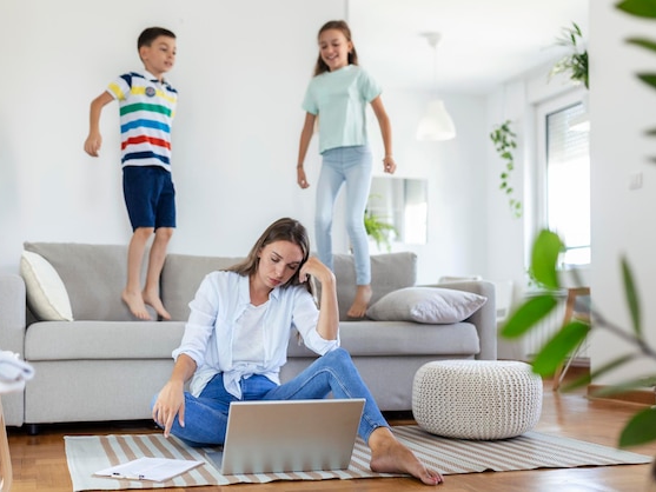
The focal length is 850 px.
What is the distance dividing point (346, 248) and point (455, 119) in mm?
3576

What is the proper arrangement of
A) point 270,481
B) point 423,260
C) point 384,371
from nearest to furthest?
point 270,481
point 384,371
point 423,260

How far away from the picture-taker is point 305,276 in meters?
2.65

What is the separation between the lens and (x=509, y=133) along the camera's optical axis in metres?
7.58

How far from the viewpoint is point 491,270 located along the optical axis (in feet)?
25.8

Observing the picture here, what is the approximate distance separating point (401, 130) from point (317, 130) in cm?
335

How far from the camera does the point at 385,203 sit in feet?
25.0

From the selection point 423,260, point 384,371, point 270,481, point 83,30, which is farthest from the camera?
point 423,260

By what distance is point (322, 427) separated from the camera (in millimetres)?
2320

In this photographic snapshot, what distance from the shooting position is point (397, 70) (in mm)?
7202

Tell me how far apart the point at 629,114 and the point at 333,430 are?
2.77m

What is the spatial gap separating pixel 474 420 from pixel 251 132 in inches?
88.5

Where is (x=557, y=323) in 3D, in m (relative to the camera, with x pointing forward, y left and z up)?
(6.51, -1.74, -0.58)

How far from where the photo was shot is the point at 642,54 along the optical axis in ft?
13.8

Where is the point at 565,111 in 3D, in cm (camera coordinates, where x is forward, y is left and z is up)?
(707, -196, 111)

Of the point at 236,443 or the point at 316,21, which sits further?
the point at 316,21

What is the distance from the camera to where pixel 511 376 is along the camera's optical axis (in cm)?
295

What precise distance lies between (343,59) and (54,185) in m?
1.56

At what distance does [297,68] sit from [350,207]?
1157 mm

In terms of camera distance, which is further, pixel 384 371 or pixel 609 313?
pixel 609 313

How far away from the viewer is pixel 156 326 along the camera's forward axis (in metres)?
3.29

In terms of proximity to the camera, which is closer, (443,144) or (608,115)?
(608,115)

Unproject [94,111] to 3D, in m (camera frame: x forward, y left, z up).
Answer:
(3.87, 1.06, 0.61)
